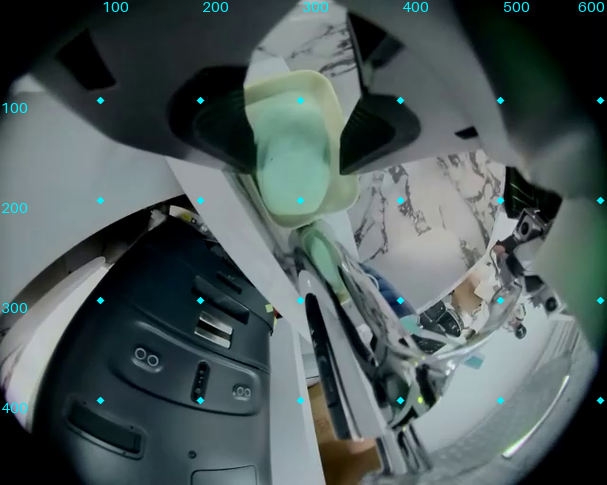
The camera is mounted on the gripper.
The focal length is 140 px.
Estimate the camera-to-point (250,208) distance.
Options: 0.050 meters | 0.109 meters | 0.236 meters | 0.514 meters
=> 0.109 meters
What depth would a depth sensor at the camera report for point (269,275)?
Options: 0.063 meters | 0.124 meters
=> 0.124 meters
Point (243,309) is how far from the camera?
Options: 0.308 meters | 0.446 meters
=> 0.446 meters
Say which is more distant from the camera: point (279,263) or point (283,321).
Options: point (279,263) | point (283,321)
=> point (283,321)
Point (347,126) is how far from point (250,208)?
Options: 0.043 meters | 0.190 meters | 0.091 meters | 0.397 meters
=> 0.091 meters
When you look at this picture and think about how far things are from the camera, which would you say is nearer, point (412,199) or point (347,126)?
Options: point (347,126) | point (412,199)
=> point (347,126)
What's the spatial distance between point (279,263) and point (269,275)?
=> 0.014 meters
